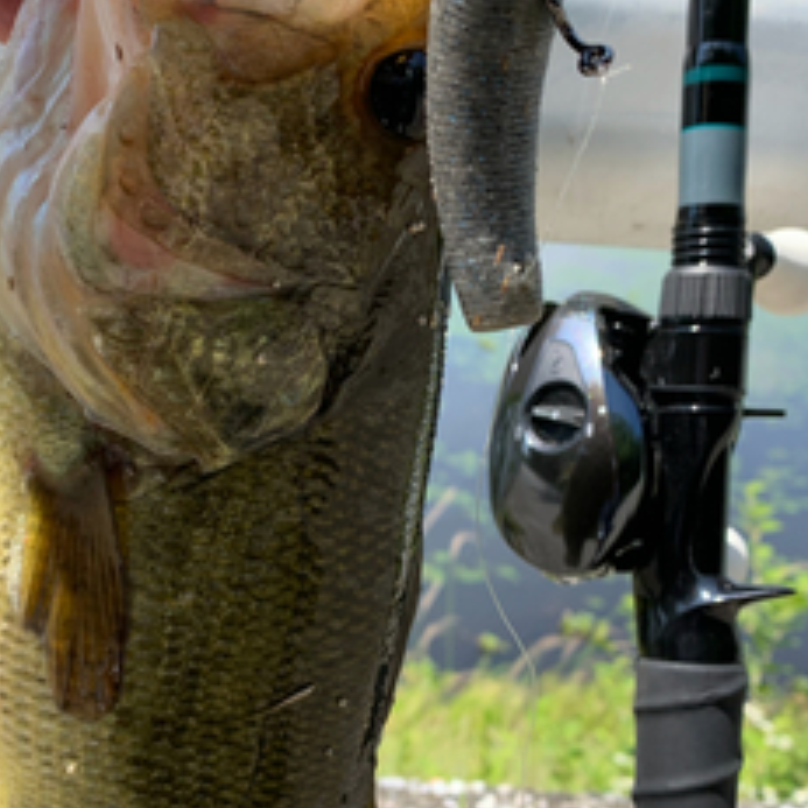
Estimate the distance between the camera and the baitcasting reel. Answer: 13.9 inches from the camera.
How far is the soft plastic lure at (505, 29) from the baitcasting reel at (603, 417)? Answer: That's roughly 5.5 inches.
